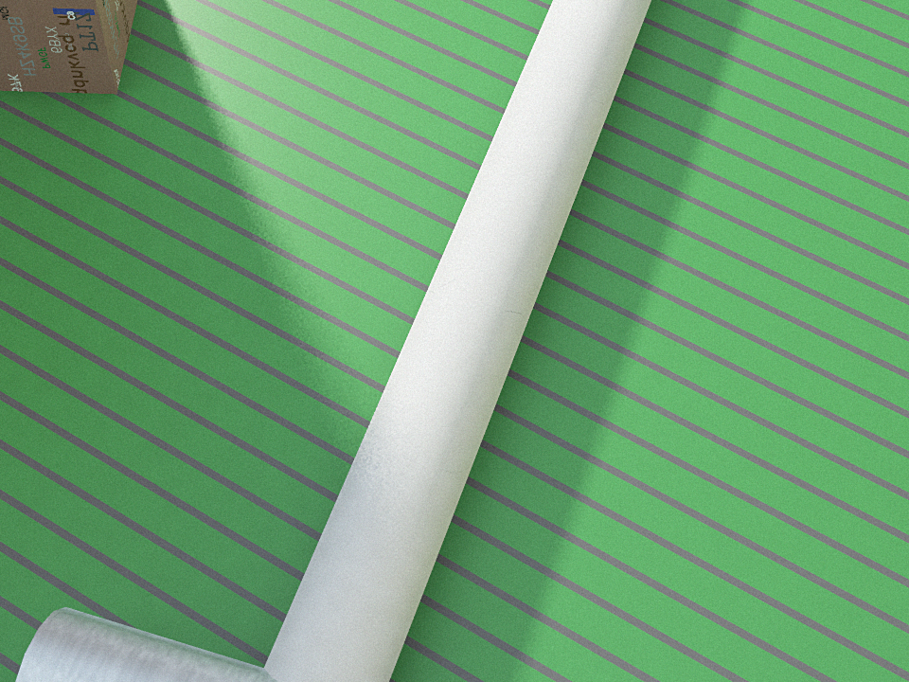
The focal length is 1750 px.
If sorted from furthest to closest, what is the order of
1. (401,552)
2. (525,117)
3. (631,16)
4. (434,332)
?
(631,16) > (525,117) > (434,332) > (401,552)

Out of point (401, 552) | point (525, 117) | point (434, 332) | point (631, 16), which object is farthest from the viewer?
point (631, 16)

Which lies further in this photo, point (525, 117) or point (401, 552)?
point (525, 117)

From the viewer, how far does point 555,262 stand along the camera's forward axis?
1.431 feet

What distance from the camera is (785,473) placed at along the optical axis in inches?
15.72

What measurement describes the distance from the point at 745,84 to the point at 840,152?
0.109 feet

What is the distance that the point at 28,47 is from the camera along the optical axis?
458 mm

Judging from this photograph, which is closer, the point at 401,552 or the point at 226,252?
the point at 401,552

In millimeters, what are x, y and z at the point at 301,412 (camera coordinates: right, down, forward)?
(-36, 17, 410)

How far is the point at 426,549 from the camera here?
36.6 cm

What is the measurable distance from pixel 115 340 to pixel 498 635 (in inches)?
4.75

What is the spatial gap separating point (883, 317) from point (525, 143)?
0.317 ft

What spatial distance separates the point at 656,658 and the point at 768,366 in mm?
83

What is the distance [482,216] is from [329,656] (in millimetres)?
118

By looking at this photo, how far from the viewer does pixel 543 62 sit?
1.456ft

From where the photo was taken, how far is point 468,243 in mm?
409

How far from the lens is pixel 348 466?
1.316 ft

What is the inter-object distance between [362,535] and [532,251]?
0.286ft

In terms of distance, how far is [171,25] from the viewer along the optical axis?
48.8cm

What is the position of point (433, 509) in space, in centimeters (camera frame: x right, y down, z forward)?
(-0.4, 3.5, 37.0)

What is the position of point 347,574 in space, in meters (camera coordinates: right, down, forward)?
(-0.022, 0.047, 0.356)

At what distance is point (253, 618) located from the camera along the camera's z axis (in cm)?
37.8

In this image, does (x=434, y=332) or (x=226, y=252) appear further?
(x=226, y=252)
